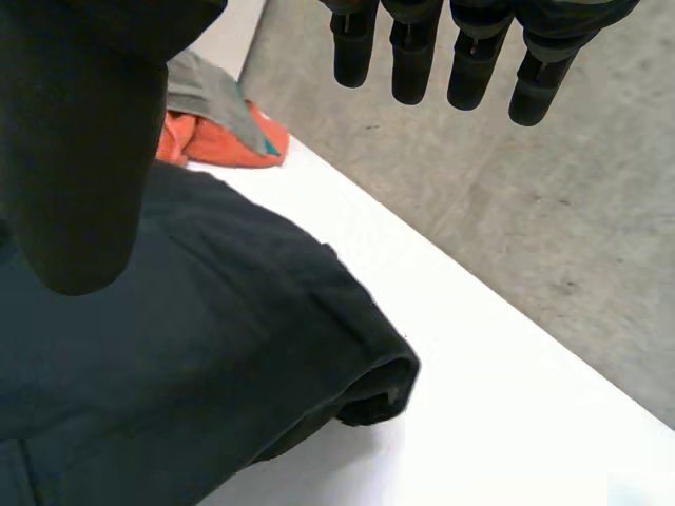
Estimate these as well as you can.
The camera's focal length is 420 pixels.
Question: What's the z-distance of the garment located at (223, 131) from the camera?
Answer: 21.7 inches

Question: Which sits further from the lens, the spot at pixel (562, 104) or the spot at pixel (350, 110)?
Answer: the spot at pixel (350, 110)

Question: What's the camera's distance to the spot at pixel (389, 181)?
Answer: 29.5 inches

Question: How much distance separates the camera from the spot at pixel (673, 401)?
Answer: 21.1 inches

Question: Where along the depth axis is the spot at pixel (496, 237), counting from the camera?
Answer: 25.5 inches

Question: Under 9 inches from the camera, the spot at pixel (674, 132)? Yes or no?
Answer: no

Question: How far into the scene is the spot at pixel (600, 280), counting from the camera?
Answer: 22.5 inches

